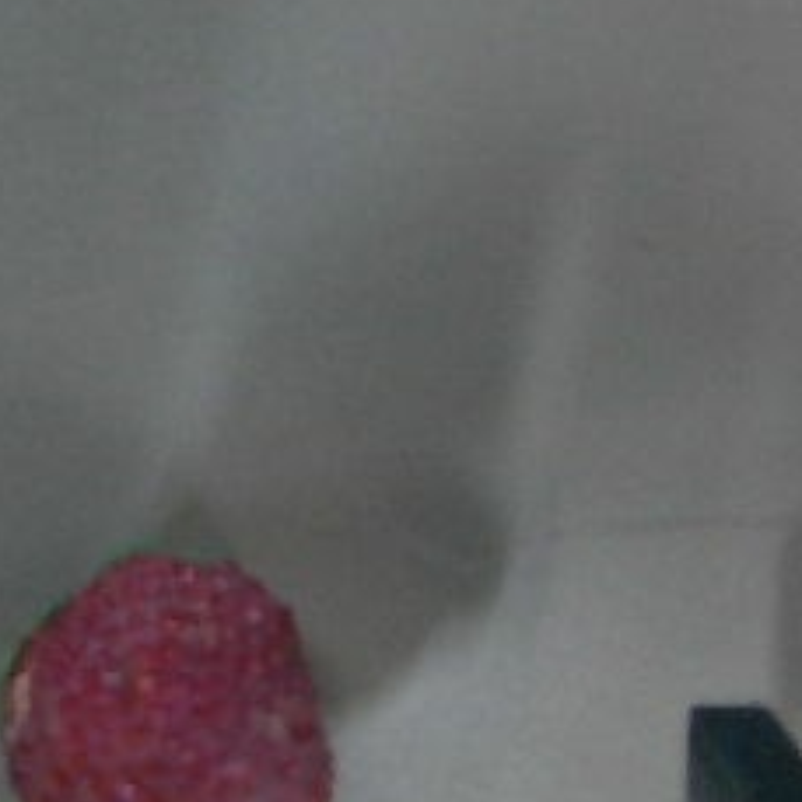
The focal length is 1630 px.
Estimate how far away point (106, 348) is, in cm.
17.1
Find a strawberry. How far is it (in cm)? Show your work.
Position in the image: (166, 730)
Edge pixels: (10, 757), (313, 686)
Size in the image = √((313 - 10)² + (757 - 686)²) = 311 px
Actual size ≈ 3.1 cm
Depth = focal length · actual size / size in the image = 1630 · 3.1 / 311 = 16.2 cm
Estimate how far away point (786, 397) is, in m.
0.155
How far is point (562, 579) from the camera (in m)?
0.164
